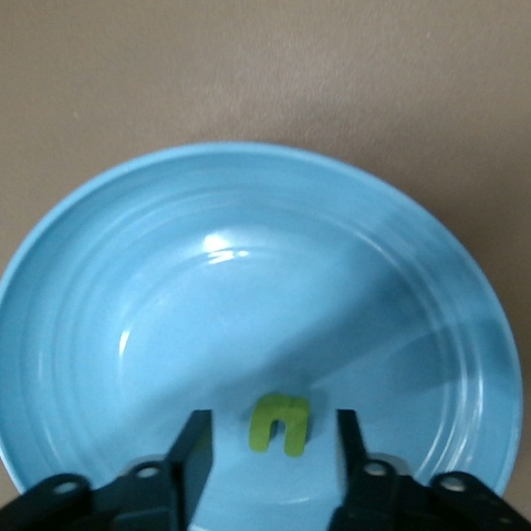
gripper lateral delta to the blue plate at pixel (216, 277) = Left 2.1 cm.
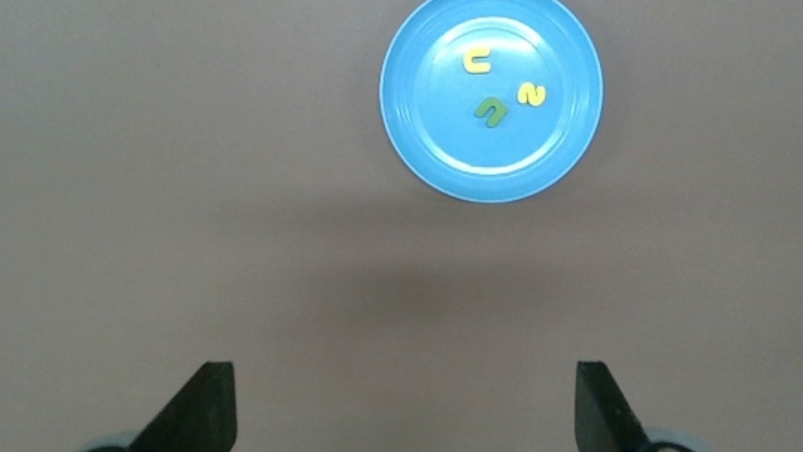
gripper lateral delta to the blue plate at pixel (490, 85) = Right 5.2 cm.
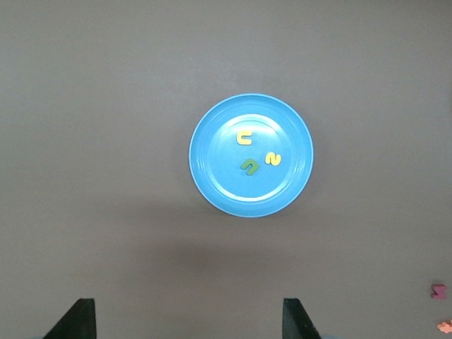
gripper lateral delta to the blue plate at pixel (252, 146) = Right 7.9 cm.
